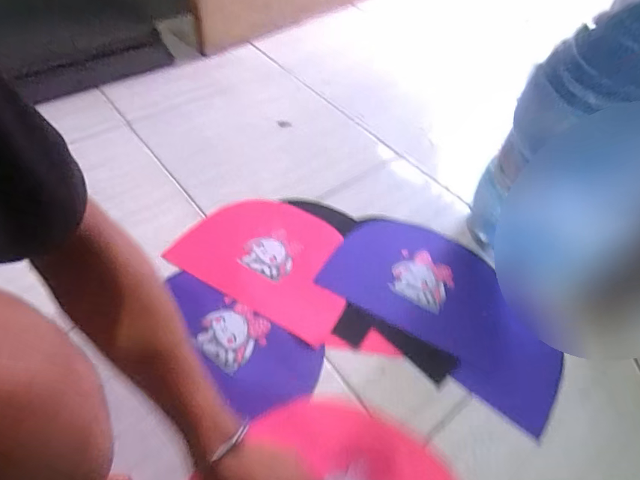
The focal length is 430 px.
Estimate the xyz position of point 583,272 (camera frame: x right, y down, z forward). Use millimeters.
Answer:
(404, 50, 657)

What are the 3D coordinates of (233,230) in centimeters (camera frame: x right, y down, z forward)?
(-14.5, -1.6, 71.7)

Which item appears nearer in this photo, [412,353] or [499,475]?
[499,475]

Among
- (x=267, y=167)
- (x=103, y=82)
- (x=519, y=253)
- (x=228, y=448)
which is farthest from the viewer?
(x=103, y=82)

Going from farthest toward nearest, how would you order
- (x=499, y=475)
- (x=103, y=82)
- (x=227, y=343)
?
(x=103, y=82) > (x=227, y=343) > (x=499, y=475)

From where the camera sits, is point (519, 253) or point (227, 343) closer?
point (227, 343)

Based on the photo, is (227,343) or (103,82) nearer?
(227,343)

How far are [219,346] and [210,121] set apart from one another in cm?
52.7

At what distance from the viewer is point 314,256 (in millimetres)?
680

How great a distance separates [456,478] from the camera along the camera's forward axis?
494mm

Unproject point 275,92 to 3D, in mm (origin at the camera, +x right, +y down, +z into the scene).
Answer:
(-102, -337, 980)

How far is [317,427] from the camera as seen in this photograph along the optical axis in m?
0.526

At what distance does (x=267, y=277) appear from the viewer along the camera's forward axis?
2.190 feet

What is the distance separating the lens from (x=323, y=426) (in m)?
0.528

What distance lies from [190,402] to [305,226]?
0.411 meters

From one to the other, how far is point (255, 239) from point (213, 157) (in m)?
0.241

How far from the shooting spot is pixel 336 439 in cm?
52.0

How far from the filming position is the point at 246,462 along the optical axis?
1.192 feet

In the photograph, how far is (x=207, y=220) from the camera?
0.724 meters

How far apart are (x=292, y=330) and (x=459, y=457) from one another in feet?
0.858

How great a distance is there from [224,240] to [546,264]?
522mm

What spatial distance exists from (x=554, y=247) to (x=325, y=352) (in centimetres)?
40.7

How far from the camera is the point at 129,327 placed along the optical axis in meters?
0.352
